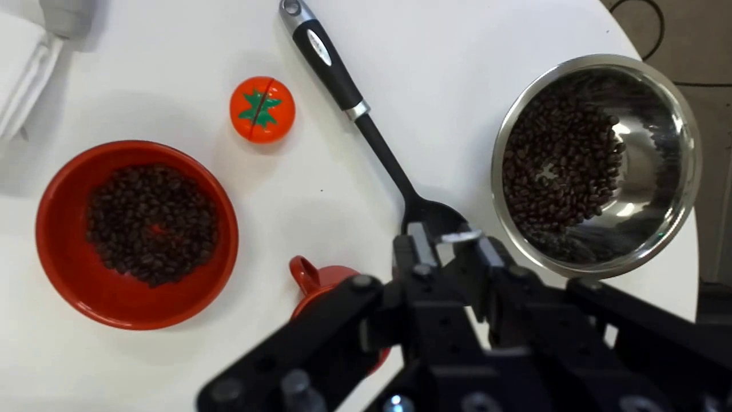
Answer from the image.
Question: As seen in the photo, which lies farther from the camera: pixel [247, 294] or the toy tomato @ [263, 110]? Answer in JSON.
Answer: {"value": "pixel [247, 294]"}

